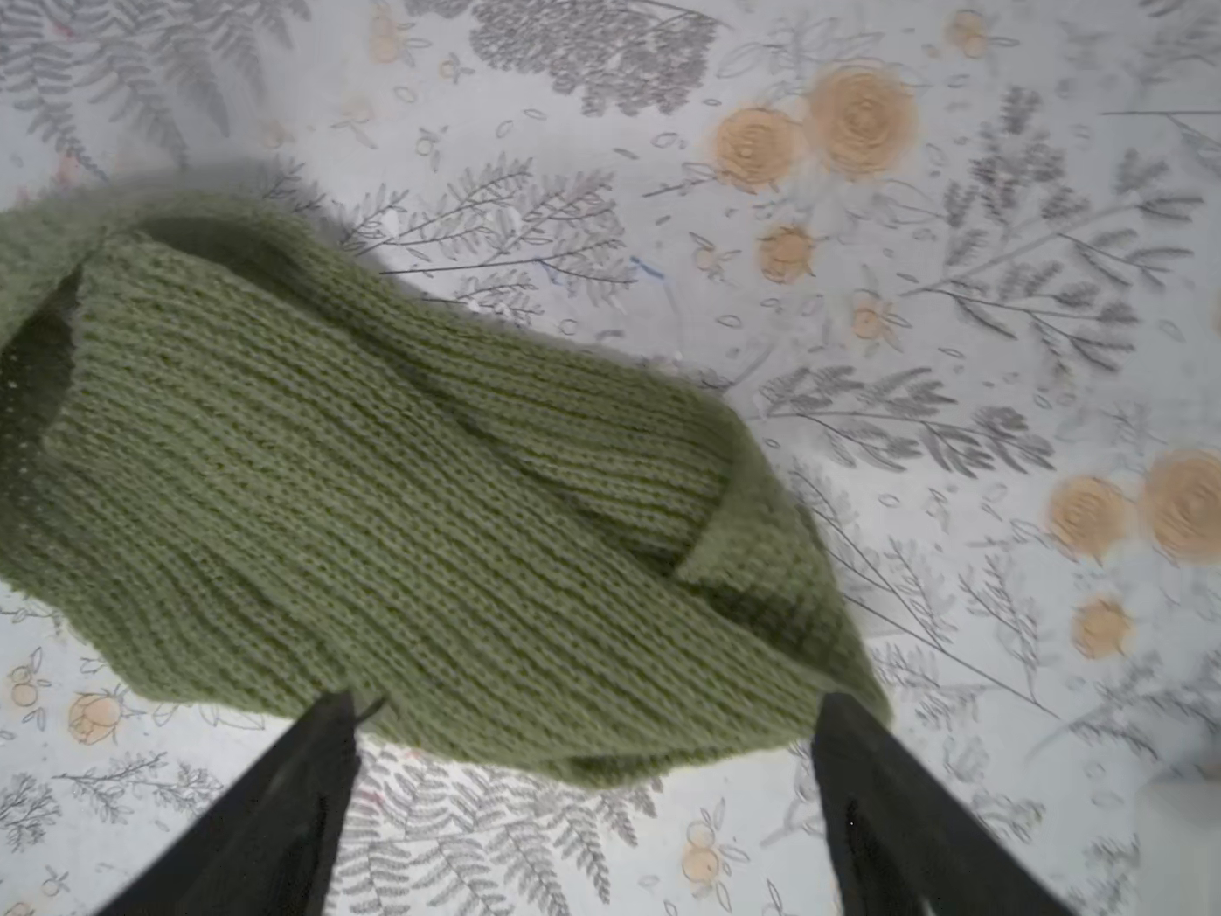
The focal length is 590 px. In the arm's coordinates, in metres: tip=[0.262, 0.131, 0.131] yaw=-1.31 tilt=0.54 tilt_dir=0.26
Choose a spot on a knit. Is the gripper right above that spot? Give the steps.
Knit: at (309, 484)
Where the gripper would land: (587, 581)
Offset right in the image ≈ -0.092 m
Offset up in the image ≈ 0.029 m
Image right, in the arm's axes = (cos(yaw), sin(yaw)) = (cos(-1.31), sin(-1.31)) = (0.258, -0.966)
Image up, in the arm's axes = (-sin(yaw), cos(yaw)) = (0.966, 0.258)
Move = offset right · image right + offset up · image up = -0.092 · (0.258, -0.966) + 0.029 · (0.966, 0.258) = (0.004, 0.096) m
Target = tip + move = (0.262, 0.131) + (0.004, 0.096) = (0.266, 0.227) m
Distance to move = √(0.004² + 0.096²) = 0.096 m
Lined up (within 0.02 m)? 0.096 ≥ 0.02, so no
